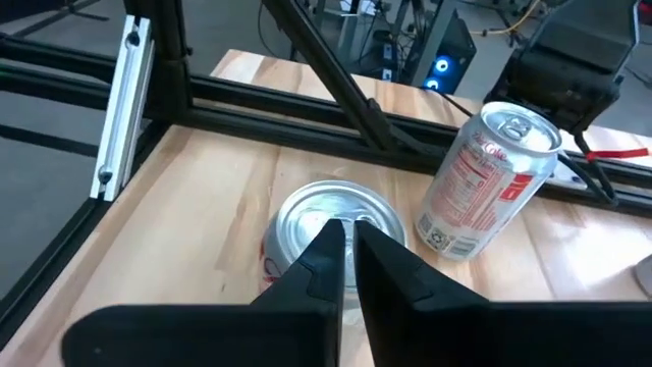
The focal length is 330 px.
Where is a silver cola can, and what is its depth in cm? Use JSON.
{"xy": [499, 163], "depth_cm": 20.9}
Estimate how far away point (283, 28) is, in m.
0.270
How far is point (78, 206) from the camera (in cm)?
28.4
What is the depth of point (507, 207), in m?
0.227
